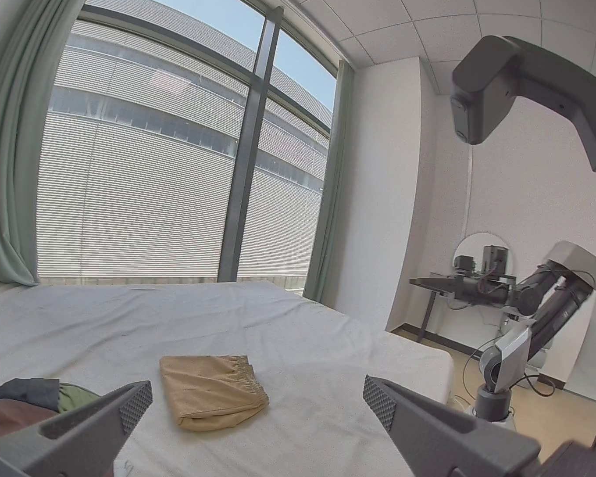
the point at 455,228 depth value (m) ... 2.356
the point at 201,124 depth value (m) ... 1.460
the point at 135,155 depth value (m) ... 1.117
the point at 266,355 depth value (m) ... 0.712
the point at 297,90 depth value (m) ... 2.125
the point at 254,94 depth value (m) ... 1.711
